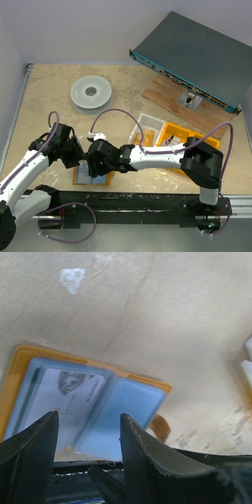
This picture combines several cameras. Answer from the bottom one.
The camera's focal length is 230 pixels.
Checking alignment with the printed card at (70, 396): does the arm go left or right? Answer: Easy: left.
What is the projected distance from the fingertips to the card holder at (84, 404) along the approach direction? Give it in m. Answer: About 0.035 m along the axis.
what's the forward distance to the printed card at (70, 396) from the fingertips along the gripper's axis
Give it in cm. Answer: That'd be 3.4 cm.
